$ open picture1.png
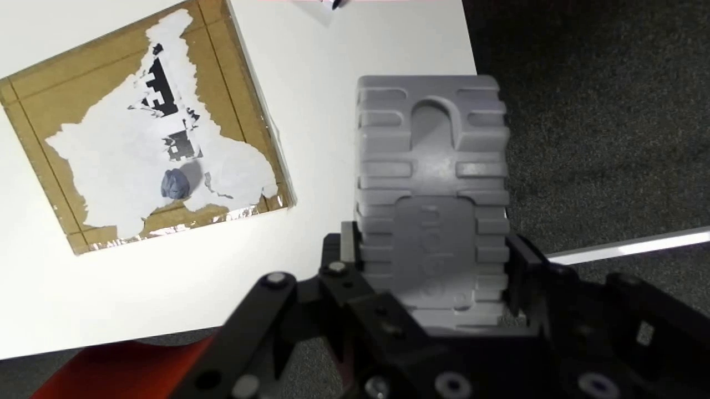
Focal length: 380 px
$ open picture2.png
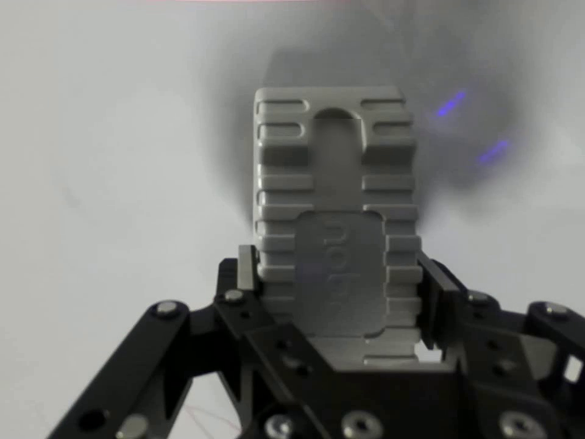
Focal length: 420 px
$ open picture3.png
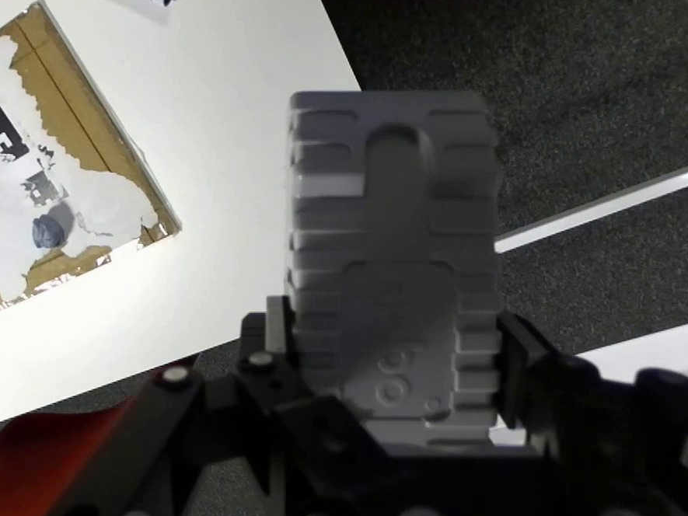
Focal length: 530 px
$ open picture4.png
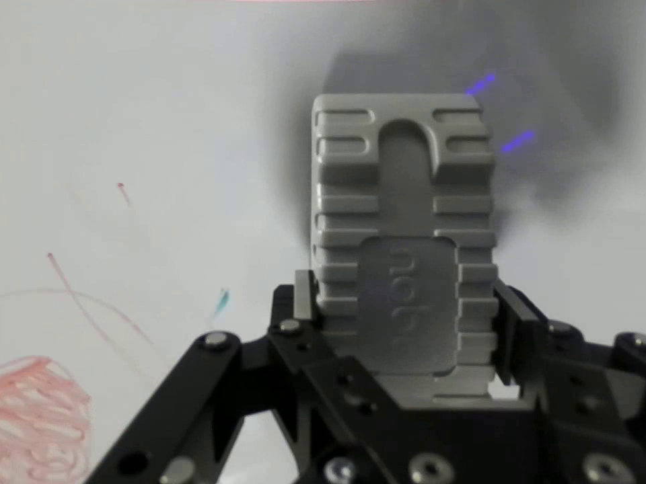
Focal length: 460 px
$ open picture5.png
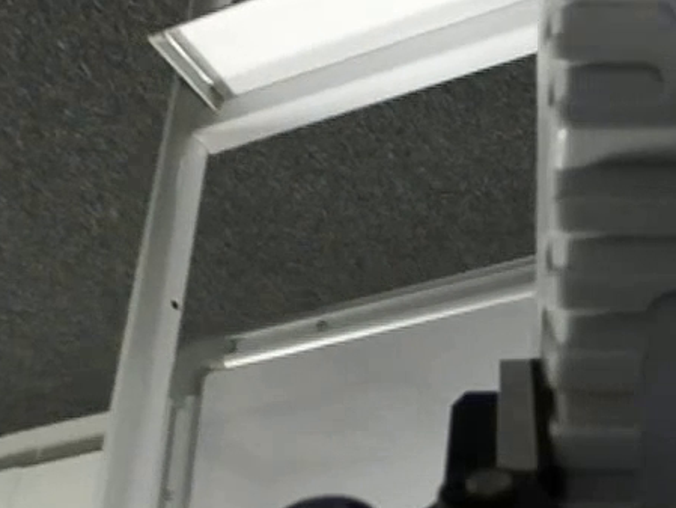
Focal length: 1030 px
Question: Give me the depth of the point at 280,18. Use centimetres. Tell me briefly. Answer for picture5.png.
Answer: Looks like 70.4 cm.

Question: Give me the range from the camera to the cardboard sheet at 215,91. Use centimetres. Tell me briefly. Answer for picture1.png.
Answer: It's about 36.4 cm away.

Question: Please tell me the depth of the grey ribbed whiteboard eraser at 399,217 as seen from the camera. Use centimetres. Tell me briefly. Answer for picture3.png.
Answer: I'd say 14.2 cm.

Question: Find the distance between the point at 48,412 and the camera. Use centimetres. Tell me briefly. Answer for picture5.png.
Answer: About 281.1 cm from the camera.

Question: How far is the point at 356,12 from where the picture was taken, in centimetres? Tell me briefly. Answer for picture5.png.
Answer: Maybe 69.3 cm.

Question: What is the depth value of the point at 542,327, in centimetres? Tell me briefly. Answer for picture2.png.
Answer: Roughly 12.1 cm.

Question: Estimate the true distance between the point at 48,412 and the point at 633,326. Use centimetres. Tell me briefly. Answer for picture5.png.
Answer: I'd say 281.3 cm.

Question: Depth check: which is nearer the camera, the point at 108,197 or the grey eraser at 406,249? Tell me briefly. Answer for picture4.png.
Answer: That would be the grey eraser at 406,249.

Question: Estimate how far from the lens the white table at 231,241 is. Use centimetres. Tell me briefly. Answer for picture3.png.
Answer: Roughly 46.7 cm.

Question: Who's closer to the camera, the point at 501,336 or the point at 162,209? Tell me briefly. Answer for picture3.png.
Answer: The point at 501,336, it seems.

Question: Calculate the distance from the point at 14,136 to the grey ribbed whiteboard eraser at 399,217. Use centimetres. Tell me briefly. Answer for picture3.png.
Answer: About 43.0 cm apart.

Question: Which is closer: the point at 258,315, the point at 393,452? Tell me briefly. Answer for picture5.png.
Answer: The point at 393,452 is closest.

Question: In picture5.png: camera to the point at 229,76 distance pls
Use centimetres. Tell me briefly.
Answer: The depth is 75.2 cm.

